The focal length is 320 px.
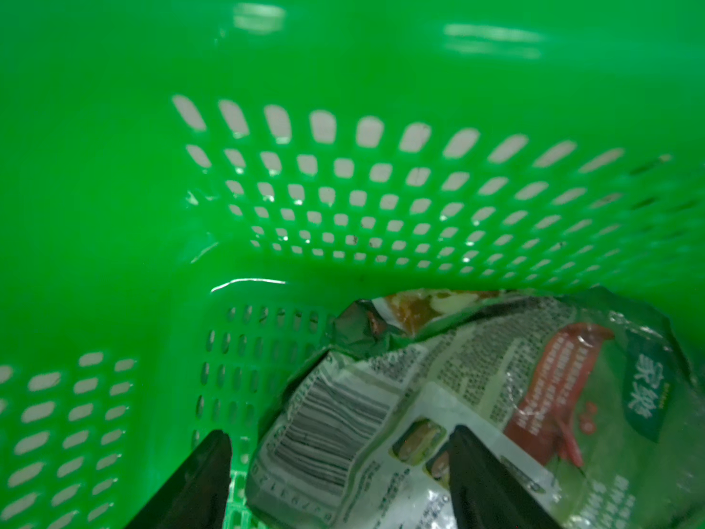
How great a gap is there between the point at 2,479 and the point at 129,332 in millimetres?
41

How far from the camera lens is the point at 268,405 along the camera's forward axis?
12.0 centimetres

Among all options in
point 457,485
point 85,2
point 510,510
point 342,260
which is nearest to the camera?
point 85,2

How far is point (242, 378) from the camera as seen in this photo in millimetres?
121

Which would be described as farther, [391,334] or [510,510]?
[391,334]

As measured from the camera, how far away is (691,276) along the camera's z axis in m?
0.092

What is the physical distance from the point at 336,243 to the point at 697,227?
0.270ft

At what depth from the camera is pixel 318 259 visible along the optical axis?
4.37 inches

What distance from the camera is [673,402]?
0.371ft

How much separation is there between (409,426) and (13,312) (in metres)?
0.106

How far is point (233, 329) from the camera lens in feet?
0.398

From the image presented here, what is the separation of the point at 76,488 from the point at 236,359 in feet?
0.183

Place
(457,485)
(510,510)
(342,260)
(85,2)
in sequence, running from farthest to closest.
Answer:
(342,260), (457,485), (510,510), (85,2)

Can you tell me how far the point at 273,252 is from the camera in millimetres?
110

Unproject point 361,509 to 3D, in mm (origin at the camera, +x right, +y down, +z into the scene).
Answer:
(2, 73, 104)

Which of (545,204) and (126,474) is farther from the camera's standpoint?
(126,474)

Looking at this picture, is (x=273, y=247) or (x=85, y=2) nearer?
(x=85, y=2)

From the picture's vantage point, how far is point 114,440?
0.334ft

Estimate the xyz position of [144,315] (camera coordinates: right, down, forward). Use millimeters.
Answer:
(-70, 16, 103)

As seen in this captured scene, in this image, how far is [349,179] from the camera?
0.067 meters

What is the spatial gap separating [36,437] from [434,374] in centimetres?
11.1

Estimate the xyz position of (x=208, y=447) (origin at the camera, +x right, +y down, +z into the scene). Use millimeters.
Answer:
(-37, 44, 80)

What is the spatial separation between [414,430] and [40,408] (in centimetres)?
10.5
